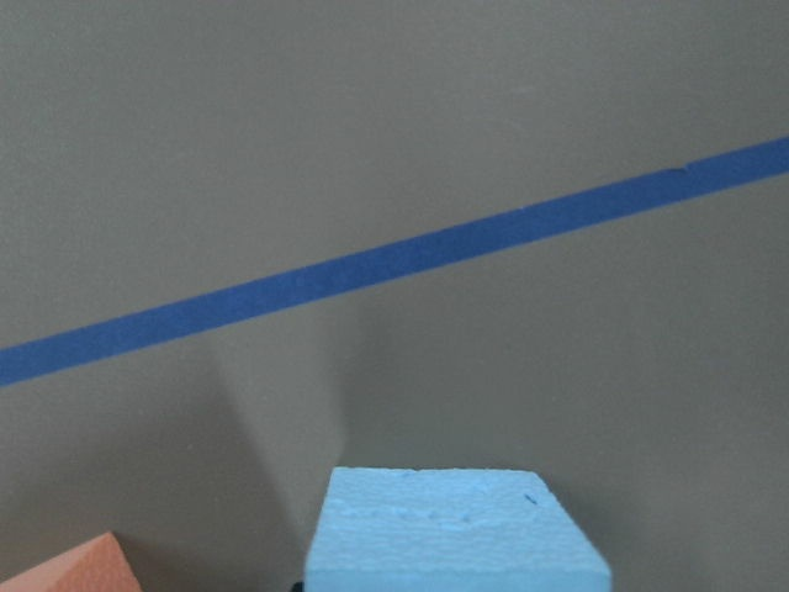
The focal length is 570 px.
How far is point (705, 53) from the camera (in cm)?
16.2
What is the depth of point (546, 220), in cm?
16.3
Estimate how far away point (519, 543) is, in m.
0.12
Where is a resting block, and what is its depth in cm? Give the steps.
Pixel: (398, 529)
Edges: (317, 529), (578, 529)
Apparent size = 578 - 317 = 261 px
Actual size ≈ 5.7 cm
Distance from the camera = focal length · actual size / apparent size = 570 · 5.7 / 261 = 12.4 cm
